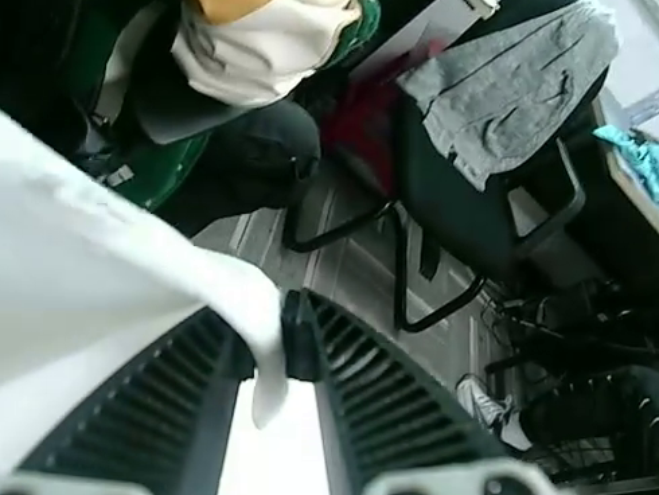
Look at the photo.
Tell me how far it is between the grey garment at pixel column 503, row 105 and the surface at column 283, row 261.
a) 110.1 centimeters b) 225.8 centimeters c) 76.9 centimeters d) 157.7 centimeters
c)

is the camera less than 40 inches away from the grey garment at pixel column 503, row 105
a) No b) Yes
a)

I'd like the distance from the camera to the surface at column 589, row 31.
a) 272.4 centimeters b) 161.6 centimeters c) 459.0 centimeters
b)

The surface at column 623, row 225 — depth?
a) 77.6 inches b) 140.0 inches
a)

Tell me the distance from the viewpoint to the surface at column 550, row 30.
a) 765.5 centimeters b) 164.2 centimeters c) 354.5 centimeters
b)

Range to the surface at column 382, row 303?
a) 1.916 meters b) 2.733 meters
a)

